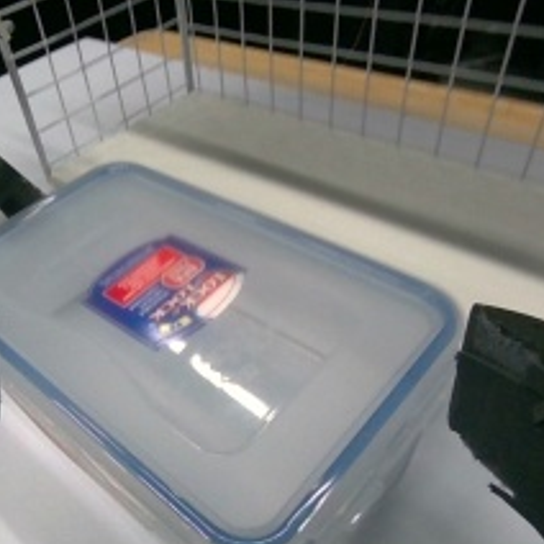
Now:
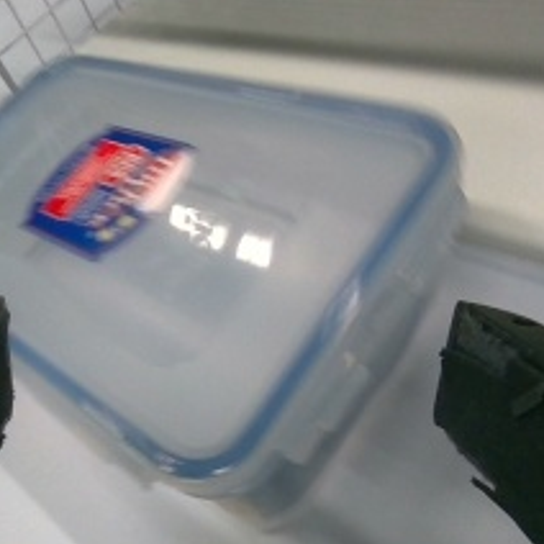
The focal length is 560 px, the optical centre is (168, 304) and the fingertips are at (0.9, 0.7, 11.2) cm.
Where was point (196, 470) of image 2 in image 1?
out of view
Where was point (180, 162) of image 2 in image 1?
[235, 282]
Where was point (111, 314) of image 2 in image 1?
[166, 401]
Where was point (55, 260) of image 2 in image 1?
[114, 340]
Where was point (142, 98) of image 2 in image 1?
[199, 216]
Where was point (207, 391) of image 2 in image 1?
[250, 482]
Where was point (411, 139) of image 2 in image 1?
[425, 307]
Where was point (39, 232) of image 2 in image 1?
[100, 312]
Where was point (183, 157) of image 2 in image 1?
[237, 278]
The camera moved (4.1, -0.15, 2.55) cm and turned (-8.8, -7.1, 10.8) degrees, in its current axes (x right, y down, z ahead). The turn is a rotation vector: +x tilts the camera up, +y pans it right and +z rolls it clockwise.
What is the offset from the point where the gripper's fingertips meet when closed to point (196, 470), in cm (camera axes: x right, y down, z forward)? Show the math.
In image 1: out of view, so can't triangulate
Depth by eye ≈ 12.3 cm
Right of the camera = (x − centre x) × depth ÷ focal length = (196 − 168) × 12.3 ÷ 560 = 0.6 cm
Down from the camera = (y − centre y) × depth ÷ focal length = (470 − 304) × 12.3 ÷ 560 = 3.6 cm
Offset = (right, down, depth) − fingertips = (0.6, 3.6, 12.3) − (0.9, 0.7, 11.2) = (-0.3, 2.9, 1.1) cm
Between the fingers? no
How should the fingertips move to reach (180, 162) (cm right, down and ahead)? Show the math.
In image 1: (235, 282)
Lens distortion: small
With the camera's turn undone = (235, 282) rotated by (8.8, 7.1, -10.8) degrees = (295, 174)
Parallax in x = 295 − 180 = 115 px
Pixels from centre = 295 − 168 = 127 px
Depth = (focal length × move right − pixels from centre × move ahead) ÷ parallax = (560 × 4.1 − 127 × 2.55) ÷ 115 = (2296 − 323.85) ÷ 115 = 1972.15 ÷ 115 = 17.1 cm
Right of the camera = (x − centre x) × depth ÷ focal length = (180 − 168) × 17.1 ÷ 560 = 0.4 cm
Down from the camera = (y − centre y) × depth ÷ focal length = (162 − 304) × 17.1 ÷ 560 = -4.3 cm
Offset = (right, down, depth) − fingertips = (0.4, -4.3, 17.1) − (0.9, 0.7, 11.2) = (-0.5, -5.0, 5.9) cm
Between the fingers? no
